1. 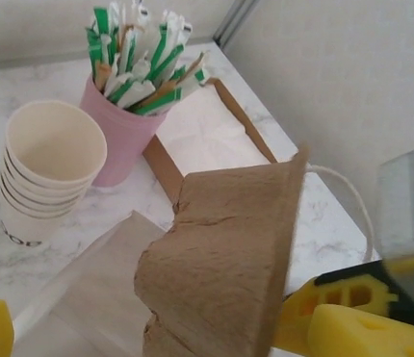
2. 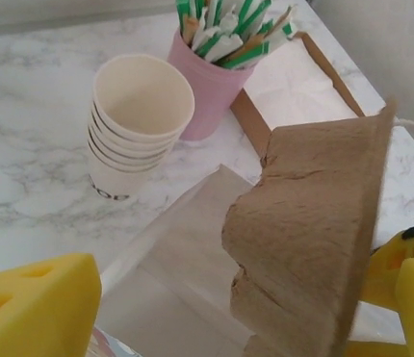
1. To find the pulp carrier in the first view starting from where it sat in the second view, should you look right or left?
left
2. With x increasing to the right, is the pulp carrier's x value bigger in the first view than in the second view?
no
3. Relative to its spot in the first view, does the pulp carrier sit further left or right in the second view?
right
